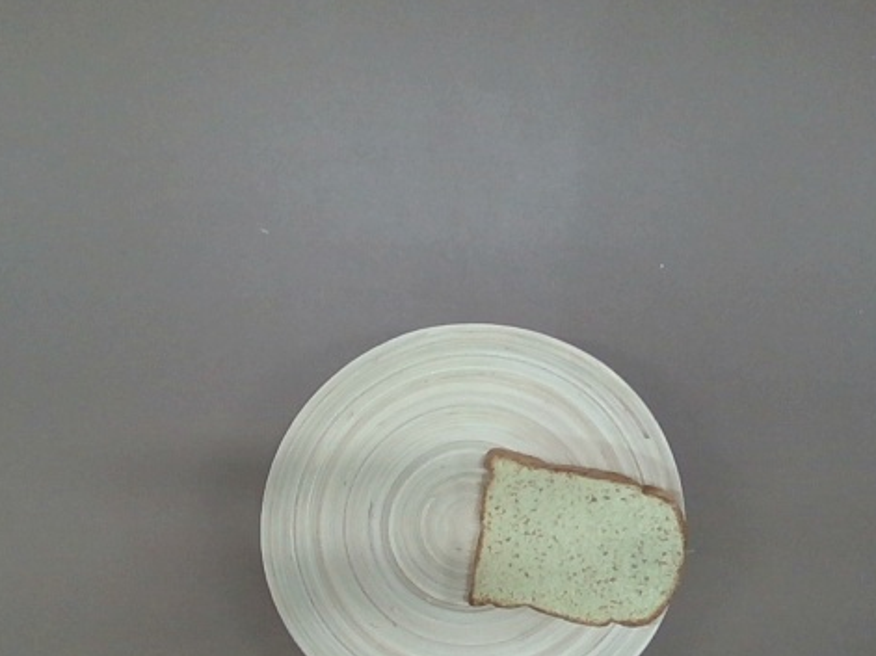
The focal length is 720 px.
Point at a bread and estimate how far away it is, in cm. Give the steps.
Pixel: (581, 543)
Edges: (481, 525), (683, 561)
Apparent span = √((683 − 481)² + (561 − 525)²) = 205 px
True span ≈ 13.7 cm
Depth = focal length × true span / apparent span = 720 × 13.7 / 205 = 48.1 cm
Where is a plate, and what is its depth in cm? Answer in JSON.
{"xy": [371, 511], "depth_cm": 52.7}
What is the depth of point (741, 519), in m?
0.535
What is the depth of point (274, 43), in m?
0.482
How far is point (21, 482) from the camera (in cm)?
54.2
